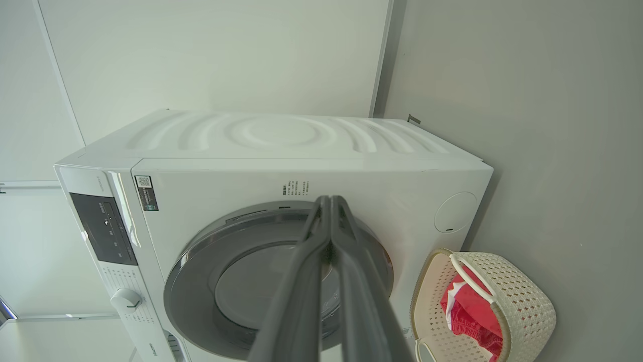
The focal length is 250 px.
Between the surface at x=289, y=13 and the surface at x=86, y=337, what's closest to the camera?
[a] the surface at x=289, y=13
[b] the surface at x=86, y=337
=> a
Estimate depth: the surface at x=102, y=115.
[a] 48.7 cm
[b] 75.6 cm
[c] 31.4 cm
=> b
Identify the one closer to the camera: the surface at x=511, y=330 or the surface at x=148, y=43.
[a] the surface at x=511, y=330
[b] the surface at x=148, y=43
=> a
Check: the surface at x=56, y=233 nearer than 40 cm to camera?
[a] No
[b] Yes
=> a
Let me know whether the surface at x=117, y=21 is farther from the camera than 40 cm.
[a] No
[b] Yes
=> b
Calculate the distance from the surface at x=117, y=21 to the surface at x=511, y=330.
[a] 108.0 cm
[b] 68.2 cm
[c] 43.1 cm
[d] 27.2 cm
=> a
Kindly provide the distance between the surface at x=56, y=233 and the surface at x=148, y=43.
[a] 165.3 cm
[b] 658.4 cm
[c] 82.8 cm
[d] 329.9 cm
=> c
